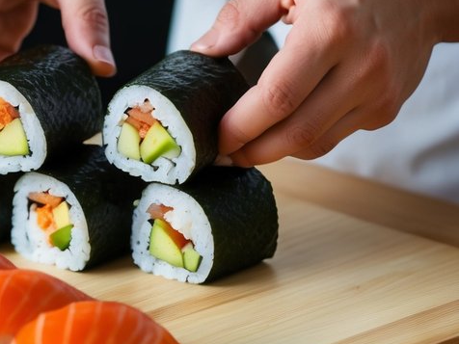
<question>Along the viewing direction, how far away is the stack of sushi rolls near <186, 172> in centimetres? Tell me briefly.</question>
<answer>About 93.7 cm.</answer>
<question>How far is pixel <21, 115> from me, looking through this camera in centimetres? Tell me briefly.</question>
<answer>95.8 cm from the camera.</answer>
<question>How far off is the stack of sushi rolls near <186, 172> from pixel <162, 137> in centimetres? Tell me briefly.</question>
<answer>Roughly 1.7 cm in a straight line.</answer>
